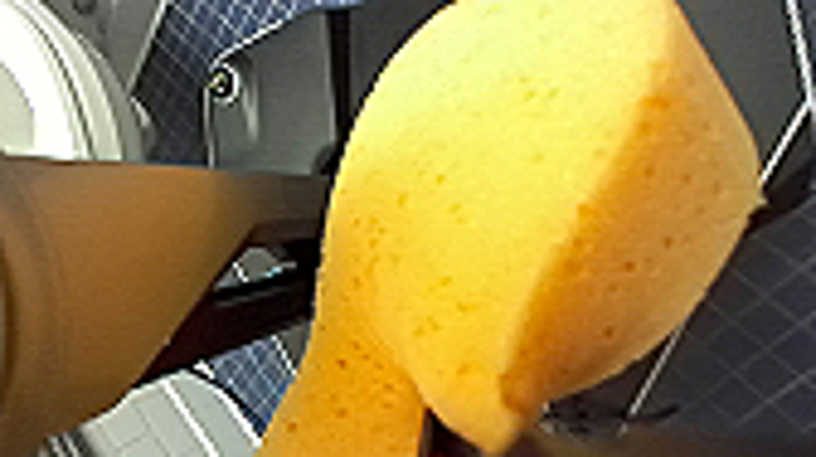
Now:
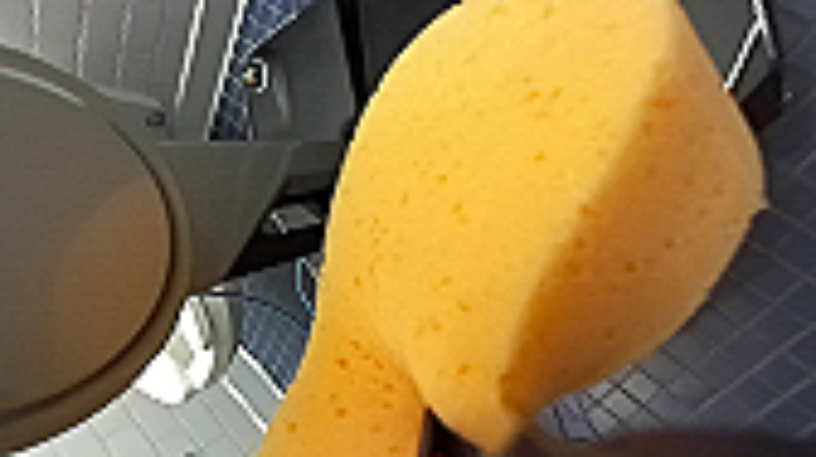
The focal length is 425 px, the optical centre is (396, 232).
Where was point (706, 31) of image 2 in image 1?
[749, 101]
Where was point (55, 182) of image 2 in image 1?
out of view
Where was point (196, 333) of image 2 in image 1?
hidden
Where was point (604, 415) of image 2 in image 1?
out of view
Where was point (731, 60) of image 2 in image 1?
[774, 136]
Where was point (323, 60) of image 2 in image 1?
[304, 78]
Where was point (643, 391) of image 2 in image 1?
out of view
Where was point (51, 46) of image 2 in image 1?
out of view
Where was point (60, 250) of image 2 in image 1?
out of view
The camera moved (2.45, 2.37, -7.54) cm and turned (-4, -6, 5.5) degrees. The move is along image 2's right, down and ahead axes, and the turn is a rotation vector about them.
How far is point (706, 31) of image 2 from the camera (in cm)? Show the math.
Same point in image 1: (749, 101)
Lens distortion: small
Corrected for the turn = (749, 101) rotated by (4, 6, -5.5) degrees = (826, 12)
Disparity in x = 826 - 706 = 120 px
Pixels from centre = 826 - 396 = 430 px
Depth = (focal length * move right - pixels from centre * move ahead) / disparity = (425 * 2.45 - 430 * (-7.54)) / 120 = (1041.25 - (-3242.2)) / 120 = 4283.45 / 120 = 35.7 cm
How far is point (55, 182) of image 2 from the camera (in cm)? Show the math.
Same point in image 1: out of view, so can't triangulate
Depth by eye: about 14.2 cm
